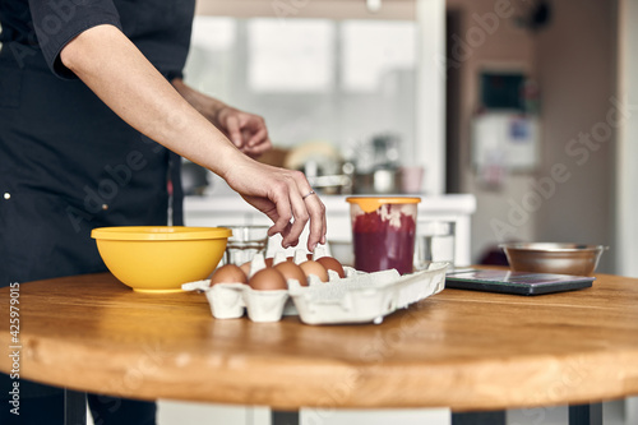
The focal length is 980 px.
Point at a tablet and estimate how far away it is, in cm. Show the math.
Location: (516, 282)
Edges: (445, 280), (591, 283)
Size in pixels = √((591 - 445)² + (283 - 280)²) = 146 px
Real size ≈ 19.5 cm
Depth = focal length × real size / size in pixels = 980 × 19.5 / 146 = 130.9 cm
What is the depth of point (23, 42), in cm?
157.3
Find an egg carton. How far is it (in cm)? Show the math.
Location: (323, 294)
Edges: (185, 289), (443, 286)
Size in pixels = √((443 - 185)² + (289 - 286)²) = 258 px
Real size ≈ 28.4 cm
Depth = focal length × real size / size in pixels = 980 × 28.4 / 258 = 107.9 cm
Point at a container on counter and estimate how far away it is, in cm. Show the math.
Location: (383, 232)
Edges: (382, 197), (385, 269)
Size in pixels = √((385 - 382)² + (269 - 197)²) = 72 px
Real size ≈ 10.1 cm
Depth = focal length × real size / size in pixels = 980 × 10.1 / 72 = 137.5 cm
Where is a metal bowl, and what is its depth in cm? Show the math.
Location: (554, 258)
Edges: (505, 254), (599, 259)
Size in pixels = √((599 - 505)² + (259 - 254)²) = 94 px
Real size ≈ 14.0 cm
Depth = focal length × real size / size in pixels = 980 × 14.0 / 94 = 146.0 cm
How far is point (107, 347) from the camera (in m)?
0.984
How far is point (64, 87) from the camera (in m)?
1.574
